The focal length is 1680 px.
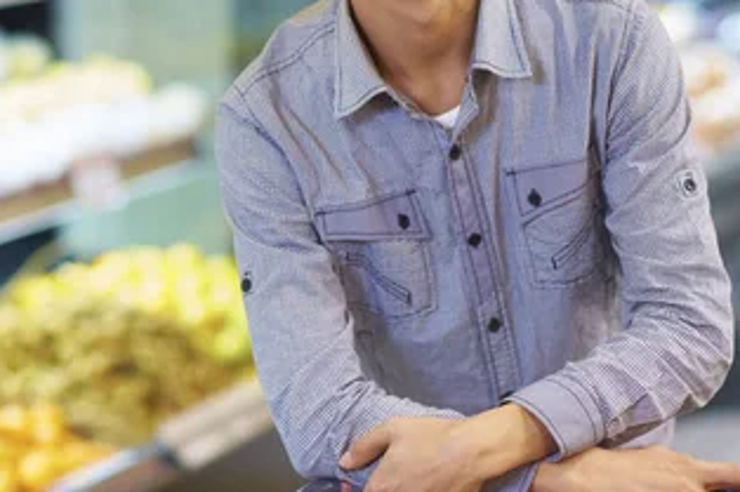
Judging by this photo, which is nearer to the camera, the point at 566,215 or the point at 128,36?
the point at 566,215

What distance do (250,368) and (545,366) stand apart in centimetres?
189

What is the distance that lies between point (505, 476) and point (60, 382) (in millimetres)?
1876

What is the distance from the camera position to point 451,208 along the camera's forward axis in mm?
1937

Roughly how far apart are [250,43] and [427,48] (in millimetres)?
2377

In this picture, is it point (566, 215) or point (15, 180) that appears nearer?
point (566, 215)

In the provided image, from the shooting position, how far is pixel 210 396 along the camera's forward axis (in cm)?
361

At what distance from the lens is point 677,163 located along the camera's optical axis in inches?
74.4

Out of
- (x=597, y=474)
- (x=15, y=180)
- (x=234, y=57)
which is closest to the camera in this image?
(x=597, y=474)

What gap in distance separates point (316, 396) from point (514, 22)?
0.48 metres

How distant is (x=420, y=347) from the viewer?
1998mm

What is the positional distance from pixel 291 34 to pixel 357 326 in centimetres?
36

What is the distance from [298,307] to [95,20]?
255cm

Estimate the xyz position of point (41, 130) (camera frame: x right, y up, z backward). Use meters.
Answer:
(-0.72, 0.25, -3.63)

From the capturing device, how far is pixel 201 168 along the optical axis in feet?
13.7

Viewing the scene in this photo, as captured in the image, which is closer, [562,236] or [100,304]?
[562,236]

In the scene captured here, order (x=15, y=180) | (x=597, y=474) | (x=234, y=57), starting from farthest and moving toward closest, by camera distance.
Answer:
(x=234, y=57) > (x=15, y=180) > (x=597, y=474)

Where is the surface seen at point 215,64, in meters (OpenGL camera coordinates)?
(-0.39, 0.46, -4.26)

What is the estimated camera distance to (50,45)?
421cm

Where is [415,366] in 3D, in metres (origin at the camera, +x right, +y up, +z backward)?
(0.05, -0.14, -2.02)

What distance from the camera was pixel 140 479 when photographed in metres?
3.30

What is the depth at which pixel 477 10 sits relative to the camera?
1.93 m

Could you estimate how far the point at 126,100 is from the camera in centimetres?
394
